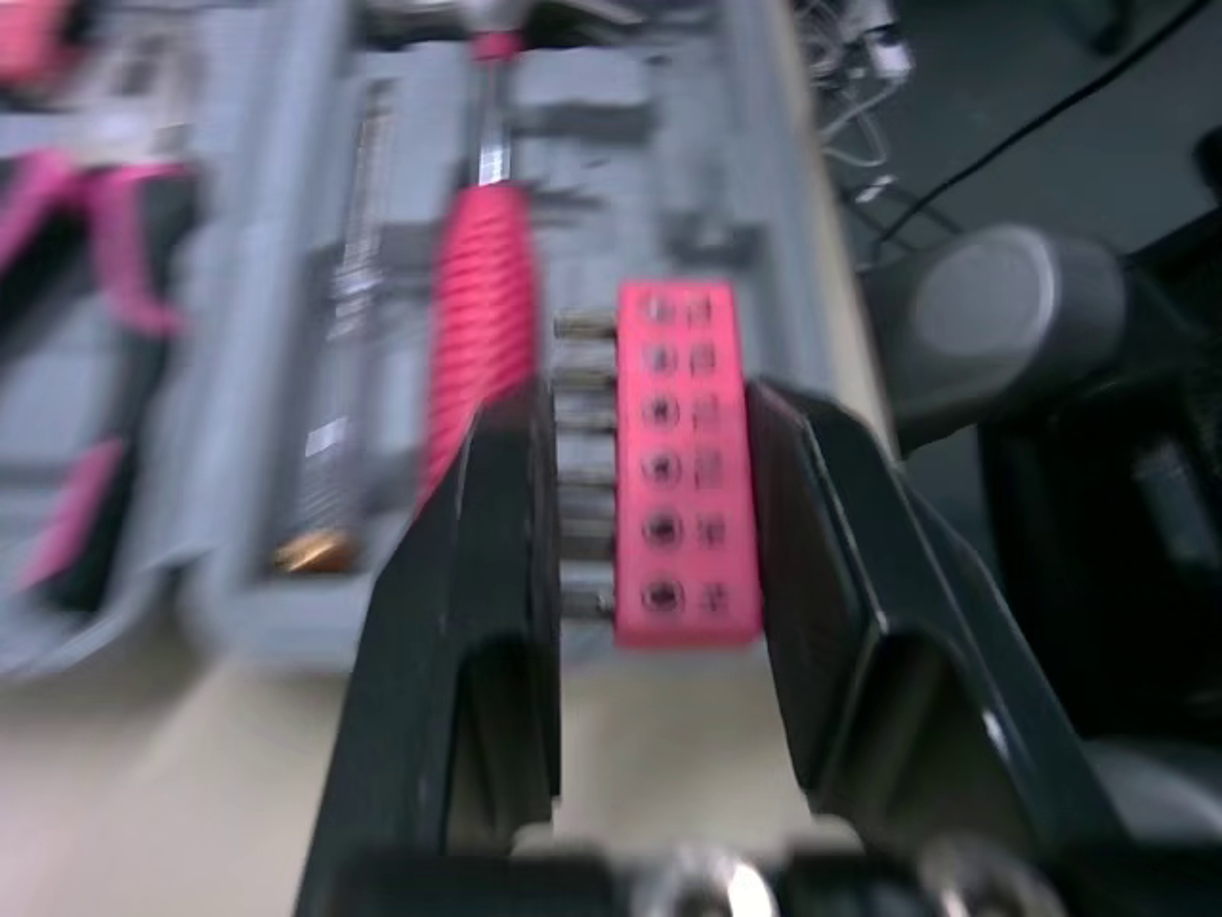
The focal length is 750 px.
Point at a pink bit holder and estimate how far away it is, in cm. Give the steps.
Pixel: (684, 461)
Edge pixels: (617, 463), (749, 463)
Span in the image = 749 - 617 = 132 px
Physical span ≈ 1.5 cm
Depth = focal length · physical span / span in the image = 750 · 1.5 / 132 = 8.5 cm
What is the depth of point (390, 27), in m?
0.215
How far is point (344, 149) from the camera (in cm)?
19.8
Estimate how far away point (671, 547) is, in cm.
8.0
